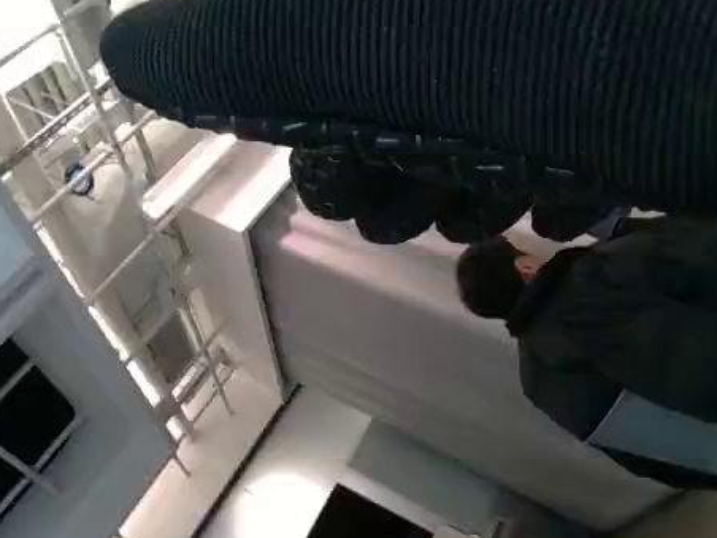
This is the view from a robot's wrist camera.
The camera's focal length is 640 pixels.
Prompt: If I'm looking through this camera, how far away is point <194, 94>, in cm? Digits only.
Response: 7.8

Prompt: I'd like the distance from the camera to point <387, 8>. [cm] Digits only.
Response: 6.4

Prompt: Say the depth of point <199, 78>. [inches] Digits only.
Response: 3.0

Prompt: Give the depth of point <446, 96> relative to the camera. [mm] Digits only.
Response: 64

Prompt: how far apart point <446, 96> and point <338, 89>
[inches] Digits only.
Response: 0.5

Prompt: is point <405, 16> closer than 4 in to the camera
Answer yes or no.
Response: yes

